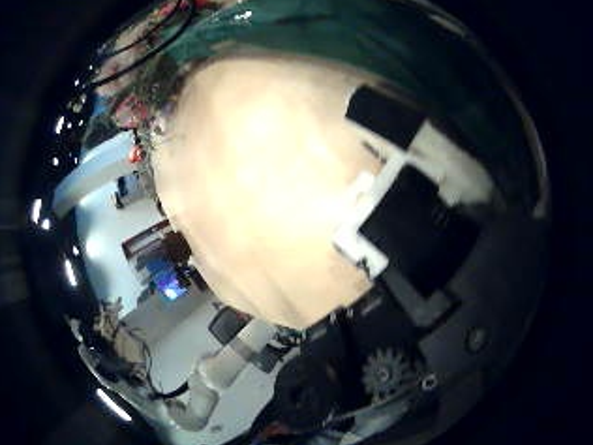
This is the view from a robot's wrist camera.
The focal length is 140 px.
Operator: how about the surface at <179, 138>, is it farther than 30 cm from the camera
A) No
B) Yes
Robot: A
Operator: Depth estimate for the surface at <372, 164>, please.
A) 20.6 cm
B) 6.1 cm
C) 11.2 cm
Robot: B
Operator: Depth of the surface at <199, 173> from the viewer?
A) 16.0 cm
B) 27.2 cm
C) 46.2 cm
Robot: A
